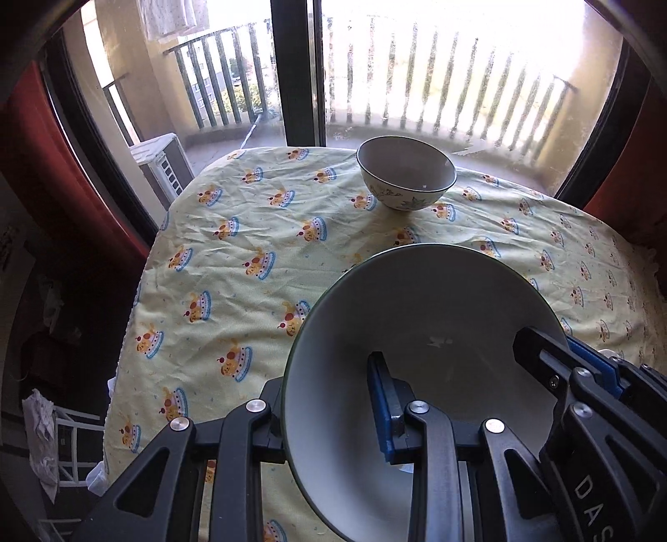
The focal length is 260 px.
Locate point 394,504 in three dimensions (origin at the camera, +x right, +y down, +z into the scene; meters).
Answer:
(0.025, 0.091, 0.079)

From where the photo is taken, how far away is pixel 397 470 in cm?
9.6

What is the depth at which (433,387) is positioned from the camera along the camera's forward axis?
120mm

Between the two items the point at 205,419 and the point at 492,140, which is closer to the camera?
the point at 205,419

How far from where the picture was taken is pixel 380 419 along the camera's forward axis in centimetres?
7.9

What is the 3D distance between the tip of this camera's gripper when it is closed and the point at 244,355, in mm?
144

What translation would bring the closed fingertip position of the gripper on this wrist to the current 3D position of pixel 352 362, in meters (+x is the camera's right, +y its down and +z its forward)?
(0.007, -0.005, -0.026)

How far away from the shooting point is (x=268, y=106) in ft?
5.537

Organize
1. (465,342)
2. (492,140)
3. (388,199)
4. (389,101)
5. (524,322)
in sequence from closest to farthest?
(524,322)
(465,342)
(388,199)
(389,101)
(492,140)

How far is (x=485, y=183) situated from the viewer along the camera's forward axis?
0.369 meters

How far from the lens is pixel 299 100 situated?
1.423 feet

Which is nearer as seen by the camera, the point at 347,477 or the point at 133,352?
the point at 347,477

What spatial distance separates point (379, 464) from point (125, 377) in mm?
290

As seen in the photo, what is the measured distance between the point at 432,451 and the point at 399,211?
0.315 metres

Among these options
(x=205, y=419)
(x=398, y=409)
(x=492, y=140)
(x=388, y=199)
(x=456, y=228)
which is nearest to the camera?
(x=398, y=409)

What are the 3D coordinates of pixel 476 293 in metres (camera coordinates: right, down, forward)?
(0.068, 0.001, 0.110)

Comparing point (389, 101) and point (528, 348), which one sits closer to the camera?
point (528, 348)

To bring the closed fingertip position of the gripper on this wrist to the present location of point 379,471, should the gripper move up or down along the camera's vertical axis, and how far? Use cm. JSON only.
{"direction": "down", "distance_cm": 4.5}

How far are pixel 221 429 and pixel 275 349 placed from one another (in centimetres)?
17.6

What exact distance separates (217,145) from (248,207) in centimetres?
195.1

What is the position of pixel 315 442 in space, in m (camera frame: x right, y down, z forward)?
(-0.007, 0.050, 0.074)

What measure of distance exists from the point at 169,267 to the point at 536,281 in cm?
49.7

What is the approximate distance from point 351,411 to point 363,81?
0.626 meters

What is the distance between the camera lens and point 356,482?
0.080 meters

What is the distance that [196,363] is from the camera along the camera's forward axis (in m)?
0.233

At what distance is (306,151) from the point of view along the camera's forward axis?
1.311 feet

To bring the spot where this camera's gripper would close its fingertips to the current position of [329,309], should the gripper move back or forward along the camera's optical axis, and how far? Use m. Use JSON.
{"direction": "back", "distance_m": 0.039}
